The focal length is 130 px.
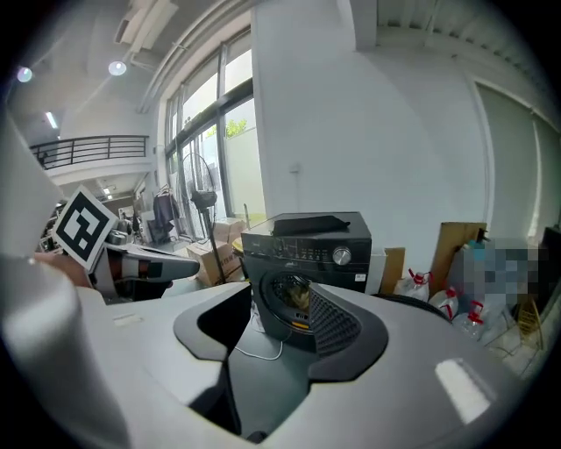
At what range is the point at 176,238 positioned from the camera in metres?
3.142

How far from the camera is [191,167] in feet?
7.704

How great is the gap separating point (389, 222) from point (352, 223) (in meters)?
0.646

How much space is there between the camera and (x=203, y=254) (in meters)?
1.256

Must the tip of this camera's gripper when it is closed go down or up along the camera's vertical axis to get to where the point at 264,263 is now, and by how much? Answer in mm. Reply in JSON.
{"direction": "down", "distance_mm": 151}

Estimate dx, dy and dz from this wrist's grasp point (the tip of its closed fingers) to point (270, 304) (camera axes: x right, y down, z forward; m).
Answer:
(-0.057, 0.446, 0.600)

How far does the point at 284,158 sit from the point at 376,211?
3.085 ft

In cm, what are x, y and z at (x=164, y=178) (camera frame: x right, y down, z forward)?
(-327.4, -118.0, 290.8)

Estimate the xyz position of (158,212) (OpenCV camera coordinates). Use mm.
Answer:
(-2936, -188, 2489)

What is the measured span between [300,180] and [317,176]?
0.538 ft

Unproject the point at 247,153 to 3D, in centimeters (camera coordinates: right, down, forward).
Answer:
(-46.7, -92.7, 170.1)

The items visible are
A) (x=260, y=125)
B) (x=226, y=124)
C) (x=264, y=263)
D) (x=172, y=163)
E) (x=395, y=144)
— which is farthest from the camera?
(x=172, y=163)

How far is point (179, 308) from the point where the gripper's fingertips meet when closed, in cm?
7.3

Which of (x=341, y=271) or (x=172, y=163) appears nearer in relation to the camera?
(x=341, y=271)

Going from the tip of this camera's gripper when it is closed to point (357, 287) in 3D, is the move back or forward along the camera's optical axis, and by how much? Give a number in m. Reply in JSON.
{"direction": "forward", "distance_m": 0.331}

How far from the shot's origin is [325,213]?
0.877 metres

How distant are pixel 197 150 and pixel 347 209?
9.288 feet

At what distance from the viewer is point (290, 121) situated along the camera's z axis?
3.500ft

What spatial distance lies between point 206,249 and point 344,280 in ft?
4.615

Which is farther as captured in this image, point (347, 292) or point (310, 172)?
point (310, 172)

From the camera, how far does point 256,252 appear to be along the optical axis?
0.616 metres

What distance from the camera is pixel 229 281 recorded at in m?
1.478

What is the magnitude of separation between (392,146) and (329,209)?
73.2 centimetres

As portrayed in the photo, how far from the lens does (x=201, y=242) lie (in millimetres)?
1549

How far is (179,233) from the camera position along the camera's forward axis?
307.9cm

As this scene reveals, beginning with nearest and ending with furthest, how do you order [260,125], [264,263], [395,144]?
1. [264,263]
2. [395,144]
3. [260,125]

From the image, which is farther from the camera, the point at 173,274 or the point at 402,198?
the point at 402,198
